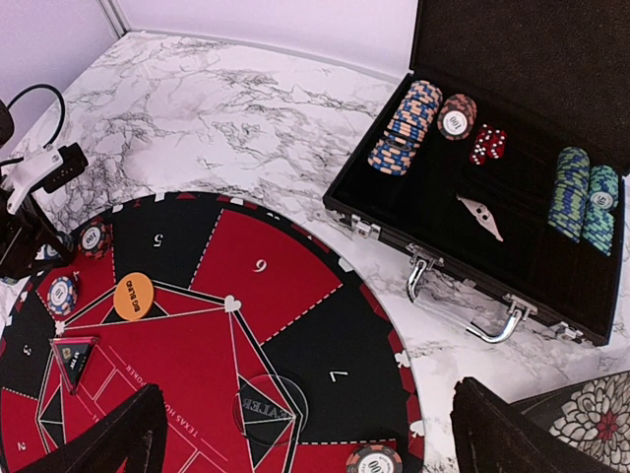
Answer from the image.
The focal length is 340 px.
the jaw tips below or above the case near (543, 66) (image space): below
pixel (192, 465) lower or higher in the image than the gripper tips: lower
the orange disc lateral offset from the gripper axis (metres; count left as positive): 0.171
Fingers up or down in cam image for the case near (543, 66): up
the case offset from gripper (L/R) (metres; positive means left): -0.241
